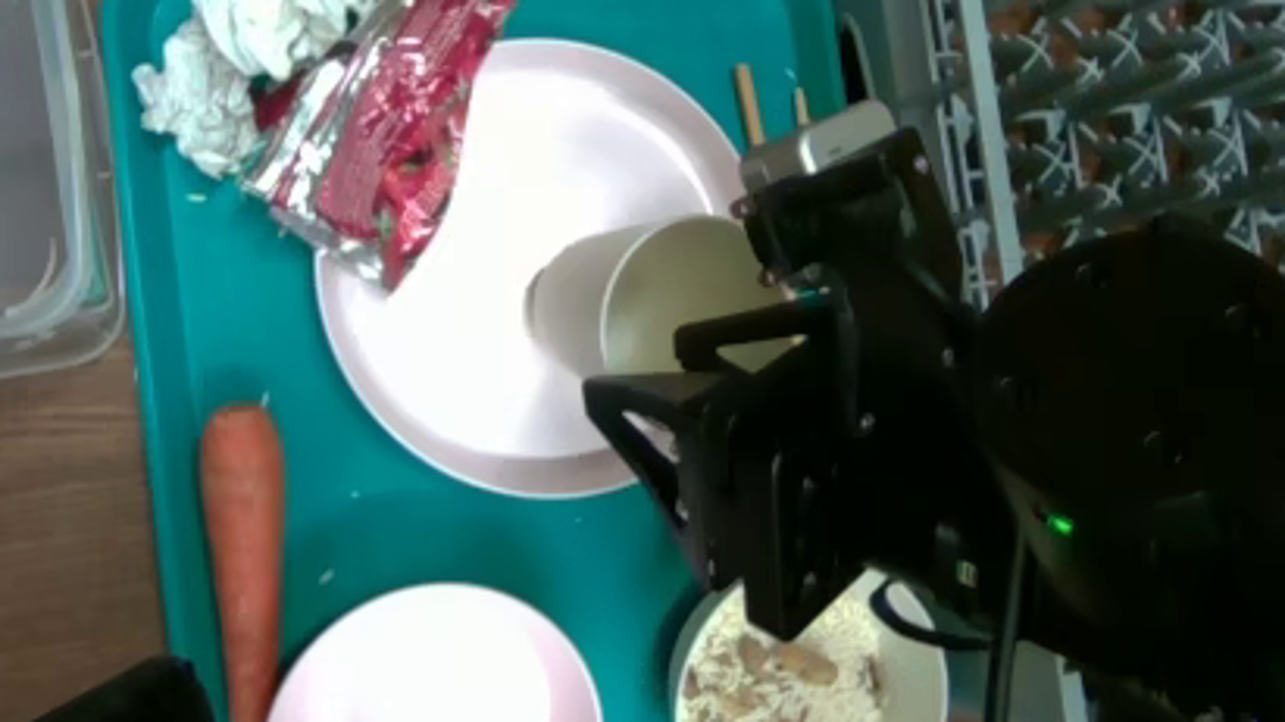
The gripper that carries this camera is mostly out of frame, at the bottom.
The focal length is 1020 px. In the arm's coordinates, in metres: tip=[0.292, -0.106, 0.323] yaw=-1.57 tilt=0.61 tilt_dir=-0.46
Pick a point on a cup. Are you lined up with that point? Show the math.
Cup: at (648, 276)
Going straight down, the gripper lands at: (405, 499)
Gap right in the picture ≈ 0.070 m
Gap up in the picture ≈ 0.080 m
Picture right, in the arm's axes = (cos(yaw), sin(yaw)) = (cos(-1.57), sin(-1.57)) = (0.001, -1.000)
Picture up, in the arm's axes = (-sin(yaw), cos(yaw)) = (1.000, 0.001)
Move = gap right × picture right + gap up × picture up = 0.070 × (0.001, -1.000) + 0.080 × (1.000, 0.001) = (0.080, -0.070) m
New position = tip + move = (0.292, -0.106) + (0.080, -0.070) = (0.372, -0.176) m
Distance to move = √(0.080² + (-0.070)²) = 0.106 m
Lined up (within 0.02 m)? 0.106 ≥ 0.02, so no
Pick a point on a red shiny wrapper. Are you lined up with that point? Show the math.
Red shiny wrapper: at (351, 173)
Going straight down, the gripper lands at: (405, 499)
Gap right in the picture ≈ -0.026 m
Gap up in the picture ≈ 0.119 m
Picture right, in the arm's axes = (cos(yaw), sin(yaw)) = (cos(-1.57), sin(-1.57)) = (0.001, -1.000)
Picture up, in the arm's axes = (-sin(yaw), cos(yaw)) = (1.000, 0.001)
Move = gap right × picture right + gap up × picture up = -0.026 × (0.001, -1.000) + 0.119 × (1.000, 0.001) = (0.119, 0.026) m
New position = tip + move = (0.292, -0.106) + (0.119, 0.026) = (0.411, -0.080) m
Distance to move = √(0.119² + 0.026²) = 0.122 m
Lined up (within 0.02 m)? 0.122 ≥ 0.02, so no
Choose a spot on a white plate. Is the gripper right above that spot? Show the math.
White plate: at (595, 151)
Going straight down, the gripper lands at: (405, 499)
Gap right in the picture ≈ 0.073 m
Gap up in the picture ≈ 0.147 m
Picture right, in the arm's axes = (cos(yaw), sin(yaw)) = (cos(-1.57), sin(-1.57)) = (0.001, -1.000)
Picture up, in the arm's axes = (-sin(yaw), cos(yaw)) = (1.000, 0.001)
Move = gap right × picture right + gap up × picture up = 0.073 × (0.001, -1.000) + 0.147 × (1.000, 0.001) = (0.147, -0.073) m
New position = tip + move = (0.292, -0.106) + (0.147, -0.073) = (0.439, -0.179) m
Distance to move = √(0.147² + (-0.073)²) = 0.164 m
Lined up (within 0.02 m)? 0.164 ≥ 0.02, so no
